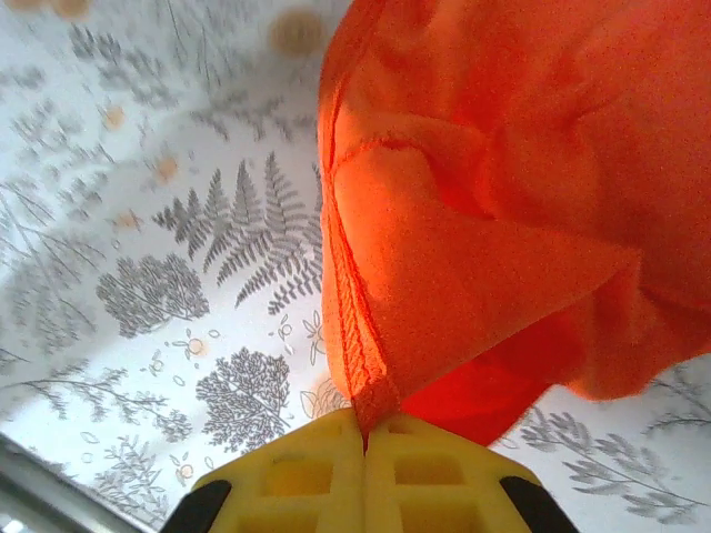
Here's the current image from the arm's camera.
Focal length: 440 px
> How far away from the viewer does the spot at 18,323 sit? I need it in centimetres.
27.6 cm
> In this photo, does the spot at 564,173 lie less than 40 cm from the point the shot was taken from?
Yes
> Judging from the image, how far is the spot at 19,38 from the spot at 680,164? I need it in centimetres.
44.6 cm
